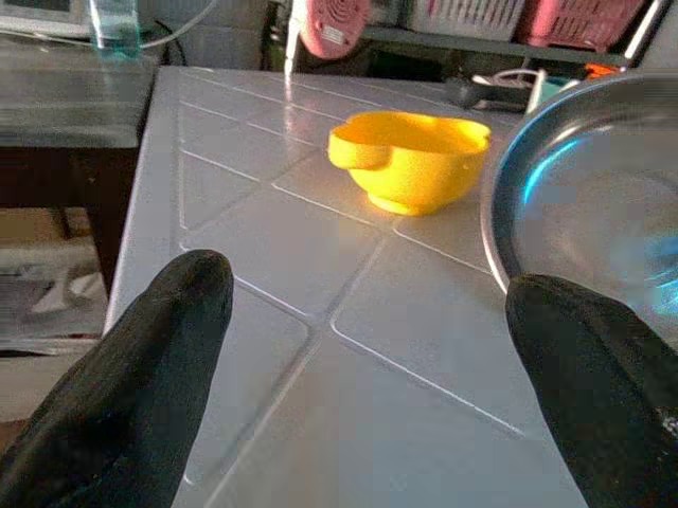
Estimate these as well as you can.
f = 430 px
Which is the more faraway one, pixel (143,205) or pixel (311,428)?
Pixel (143,205)
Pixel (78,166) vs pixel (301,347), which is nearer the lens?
Pixel (301,347)
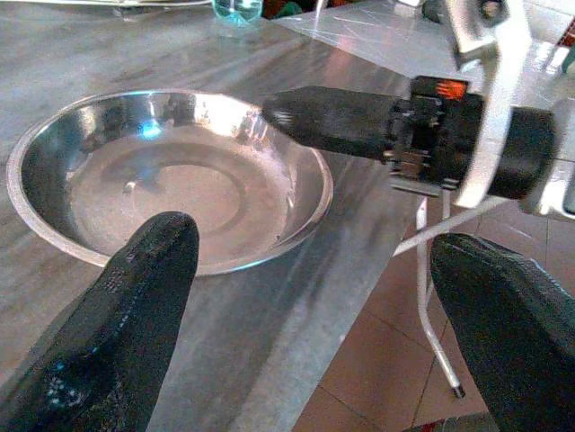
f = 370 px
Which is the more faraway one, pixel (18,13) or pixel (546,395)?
Pixel (18,13)
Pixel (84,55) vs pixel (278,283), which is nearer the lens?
Pixel (278,283)
